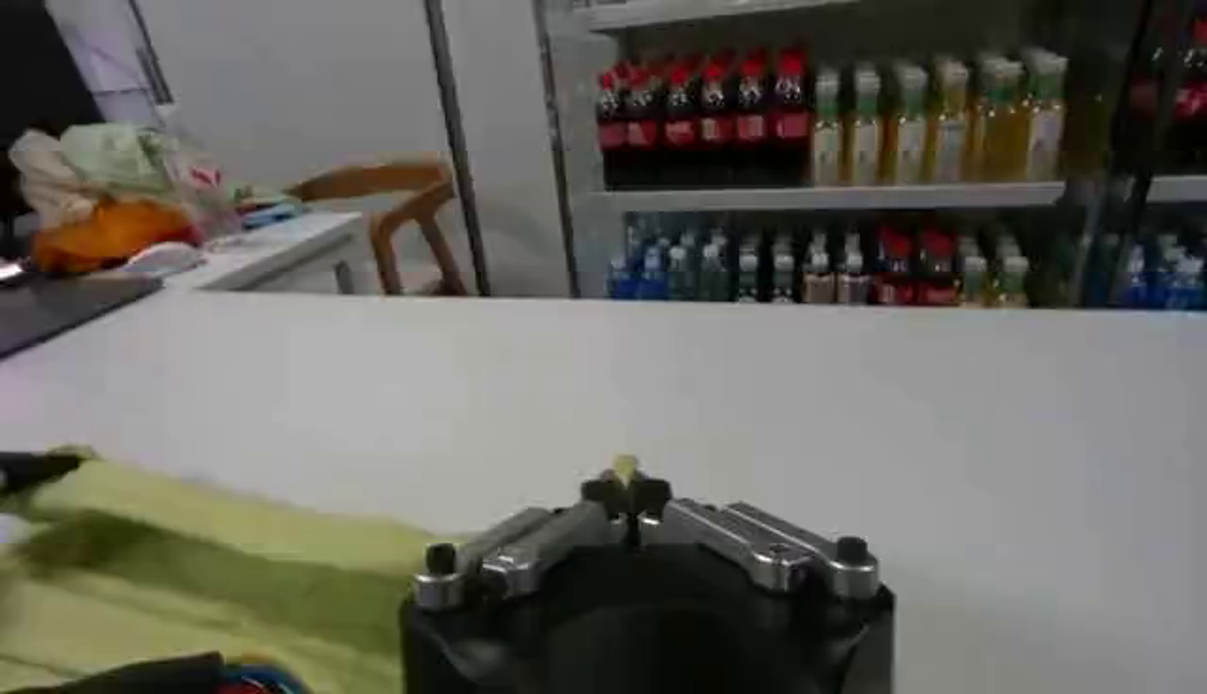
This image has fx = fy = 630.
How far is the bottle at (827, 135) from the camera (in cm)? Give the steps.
Physical size ~ 20.9 cm
Opposite edges: (824, 186), (832, 71)
Apparent size = sqrt((832 - 824)**2 + (186 - 71)**2) = 115 px
Depth = focal length * physical size / apparent size = 630 * 20.9 / 115 = 114.5 cm
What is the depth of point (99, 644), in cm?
32.0
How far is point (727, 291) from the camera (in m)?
1.382
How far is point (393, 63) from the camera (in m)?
1.999
